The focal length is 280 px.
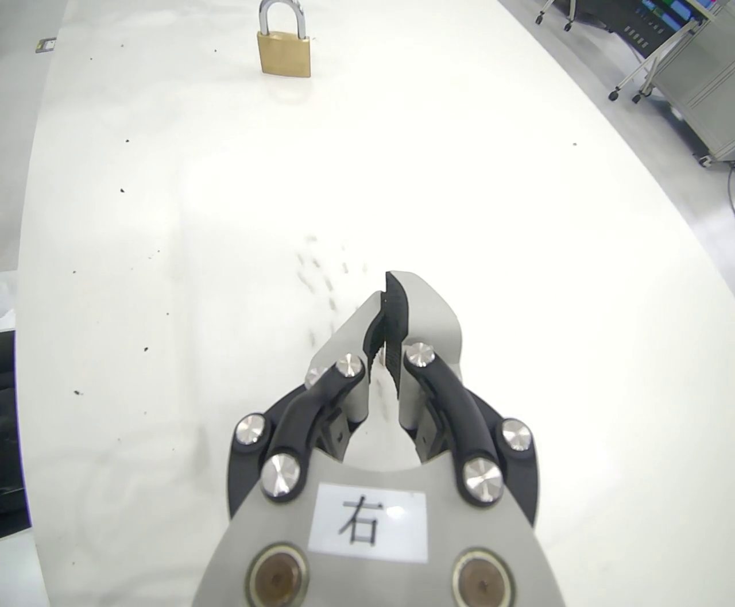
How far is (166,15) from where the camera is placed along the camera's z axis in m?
0.265

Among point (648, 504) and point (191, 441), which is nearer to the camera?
point (191, 441)

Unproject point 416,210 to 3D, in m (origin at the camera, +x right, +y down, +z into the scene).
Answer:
(0.031, -0.063, 0.218)

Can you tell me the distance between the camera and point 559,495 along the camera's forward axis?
0.157m

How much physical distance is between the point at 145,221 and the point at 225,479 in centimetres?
16.9

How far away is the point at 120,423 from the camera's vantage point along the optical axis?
0.132 metres

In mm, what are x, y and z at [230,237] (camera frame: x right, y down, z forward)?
(-100, -35, 181)

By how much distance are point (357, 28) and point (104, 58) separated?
266 mm

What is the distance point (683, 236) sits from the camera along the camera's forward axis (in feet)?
0.923

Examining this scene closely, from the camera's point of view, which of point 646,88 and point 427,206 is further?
point 646,88

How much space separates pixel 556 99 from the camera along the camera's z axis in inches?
13.02

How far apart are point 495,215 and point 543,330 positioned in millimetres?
100

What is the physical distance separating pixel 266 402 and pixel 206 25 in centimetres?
38.5

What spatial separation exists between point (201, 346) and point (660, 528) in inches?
12.24

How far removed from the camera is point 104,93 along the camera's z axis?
0.690ft

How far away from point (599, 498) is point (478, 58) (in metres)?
0.446

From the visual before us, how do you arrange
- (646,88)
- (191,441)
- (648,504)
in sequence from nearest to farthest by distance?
1. (191,441)
2. (648,504)
3. (646,88)

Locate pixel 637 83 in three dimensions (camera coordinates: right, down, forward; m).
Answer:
(2.234, -1.798, 2.240)

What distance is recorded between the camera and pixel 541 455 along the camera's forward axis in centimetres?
16.4

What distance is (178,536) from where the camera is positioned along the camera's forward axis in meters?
0.119

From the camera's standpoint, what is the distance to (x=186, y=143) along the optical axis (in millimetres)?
205

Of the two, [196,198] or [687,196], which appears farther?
[687,196]

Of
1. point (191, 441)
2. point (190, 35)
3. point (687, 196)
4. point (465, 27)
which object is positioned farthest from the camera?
point (687, 196)
